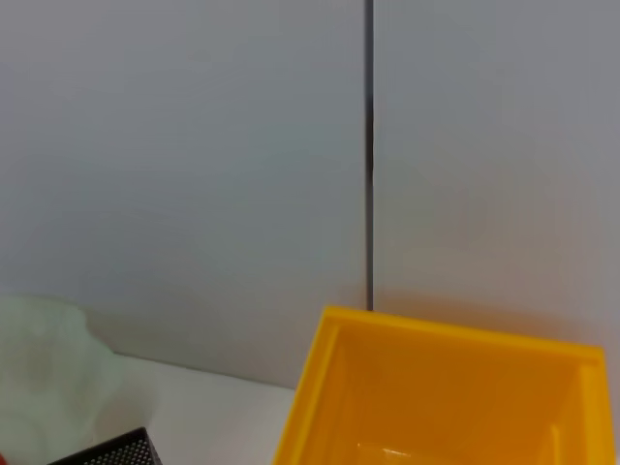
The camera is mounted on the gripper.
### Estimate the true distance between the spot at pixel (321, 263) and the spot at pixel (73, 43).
Somewhere around 16.7 cm.

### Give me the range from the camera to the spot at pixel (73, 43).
Approximately 28.2 cm.

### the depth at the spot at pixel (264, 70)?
About 26.2 cm.

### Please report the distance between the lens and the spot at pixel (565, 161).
It's about 25.4 cm away.

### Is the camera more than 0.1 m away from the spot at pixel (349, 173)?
Yes

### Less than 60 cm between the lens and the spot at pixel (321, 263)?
Yes

